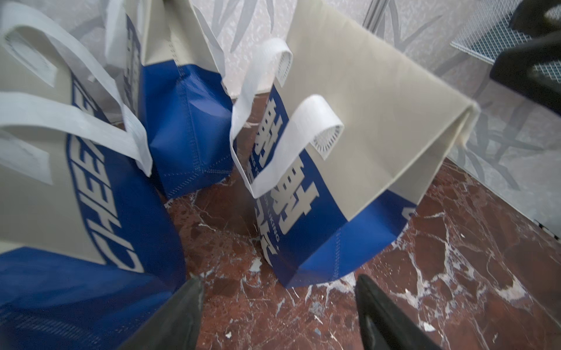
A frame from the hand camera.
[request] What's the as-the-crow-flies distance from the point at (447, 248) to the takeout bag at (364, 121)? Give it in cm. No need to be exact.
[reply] 38
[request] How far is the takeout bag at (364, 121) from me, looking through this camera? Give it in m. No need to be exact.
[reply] 0.11
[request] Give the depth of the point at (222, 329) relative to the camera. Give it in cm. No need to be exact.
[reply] 23
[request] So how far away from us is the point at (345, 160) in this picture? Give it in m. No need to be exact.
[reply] 0.12
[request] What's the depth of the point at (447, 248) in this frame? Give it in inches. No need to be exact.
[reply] 14
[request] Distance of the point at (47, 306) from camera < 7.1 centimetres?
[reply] no
